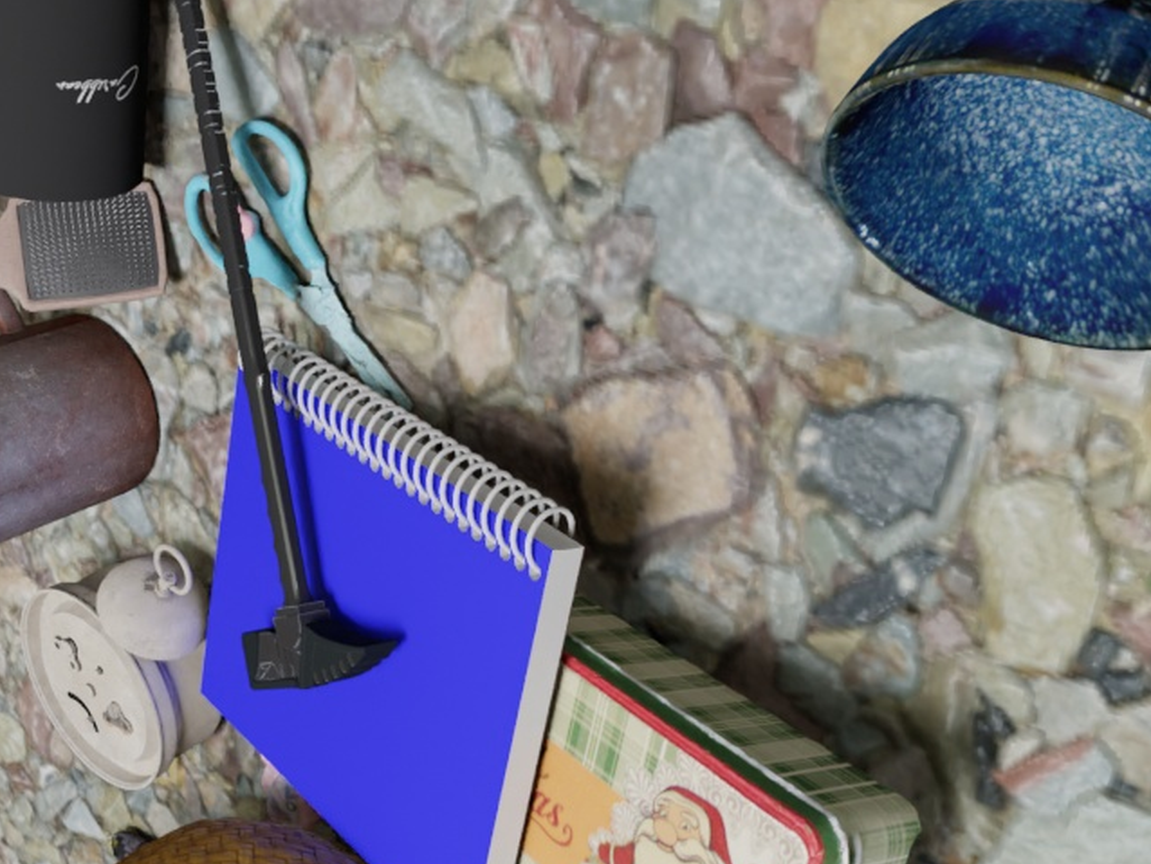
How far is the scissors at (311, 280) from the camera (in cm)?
65.2
